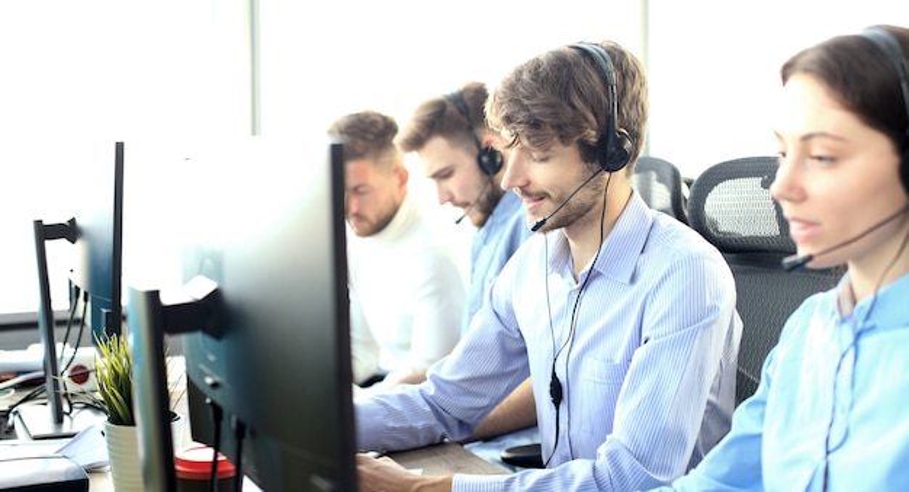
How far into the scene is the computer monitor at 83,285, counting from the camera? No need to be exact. 2.4 meters.
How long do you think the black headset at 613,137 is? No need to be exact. 0.2 meters.
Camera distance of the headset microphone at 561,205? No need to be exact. 2.3 meters.
